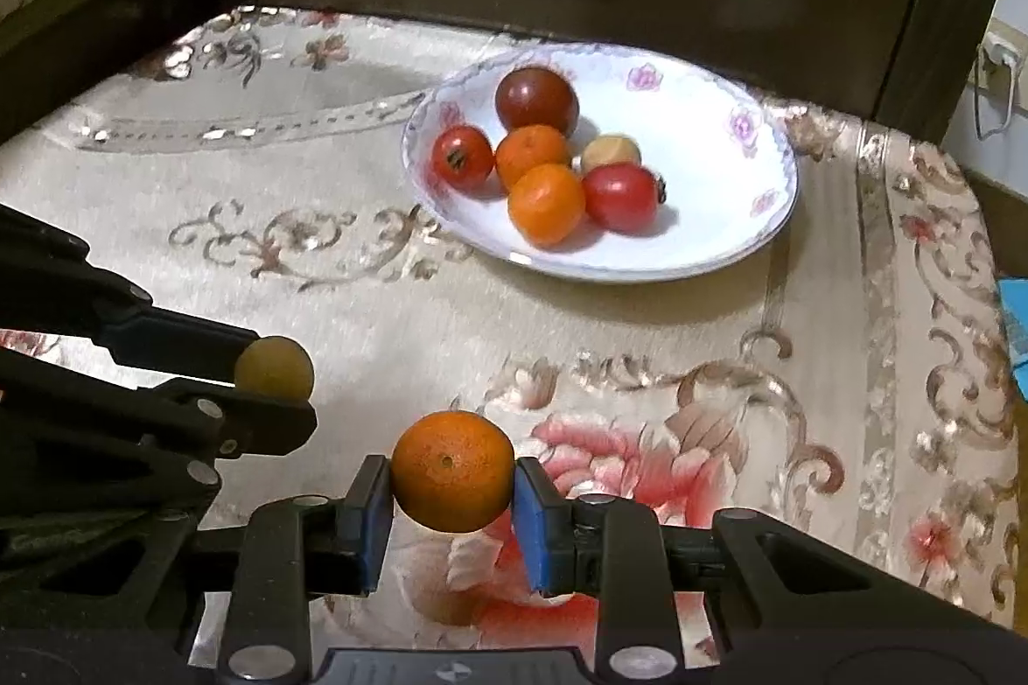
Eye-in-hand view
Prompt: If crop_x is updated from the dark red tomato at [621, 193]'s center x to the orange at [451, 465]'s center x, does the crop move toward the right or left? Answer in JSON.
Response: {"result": "left"}

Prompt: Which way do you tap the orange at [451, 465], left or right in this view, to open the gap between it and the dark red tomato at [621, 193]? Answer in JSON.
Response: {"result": "left"}

